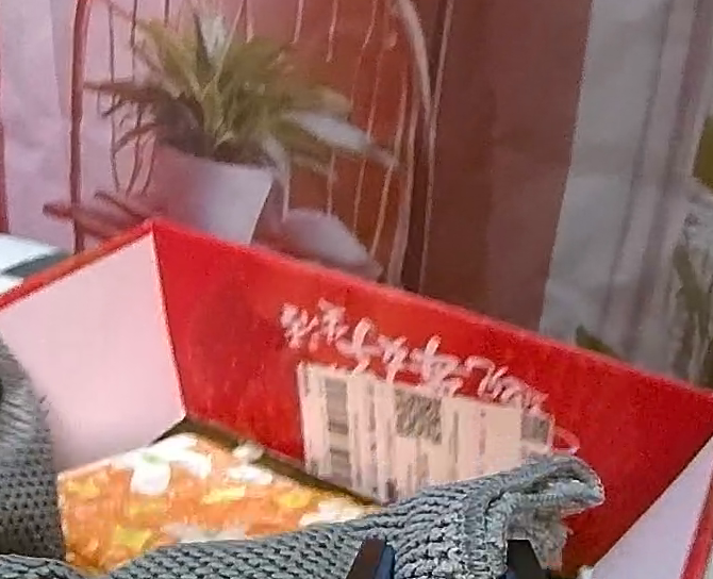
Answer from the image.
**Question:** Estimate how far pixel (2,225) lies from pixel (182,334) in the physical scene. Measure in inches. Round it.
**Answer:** Somewhere around 27 inches.

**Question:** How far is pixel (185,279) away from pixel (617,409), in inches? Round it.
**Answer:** About 10 inches, straight-line.

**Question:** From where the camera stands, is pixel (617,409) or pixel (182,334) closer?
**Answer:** Pixel (617,409) is nearer the lens.

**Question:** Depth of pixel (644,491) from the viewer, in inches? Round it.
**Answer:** Estimated at 13 inches.

